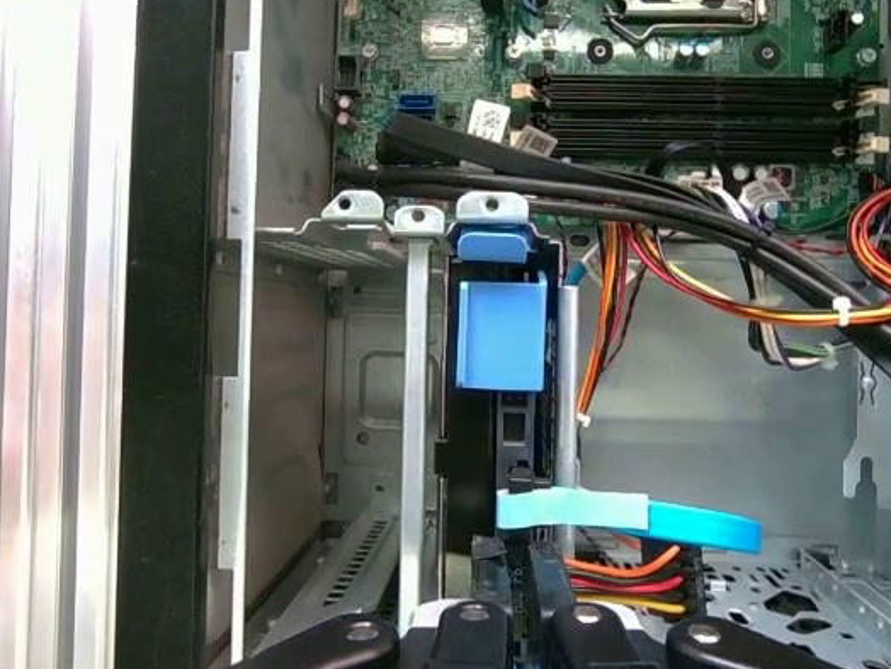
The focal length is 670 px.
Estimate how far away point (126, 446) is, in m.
0.148
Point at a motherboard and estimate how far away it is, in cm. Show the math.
Position in the image: (682, 31)
Opposite edges: (339, 57), (879, 57)
Apparent size = 879 - 339 = 540 px
Real size ~ 24.2 cm
Depth = focal length * real size / apparent size = 670 * 24.2 / 540 = 30.0 cm
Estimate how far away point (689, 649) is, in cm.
10.1
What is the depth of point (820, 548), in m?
0.305
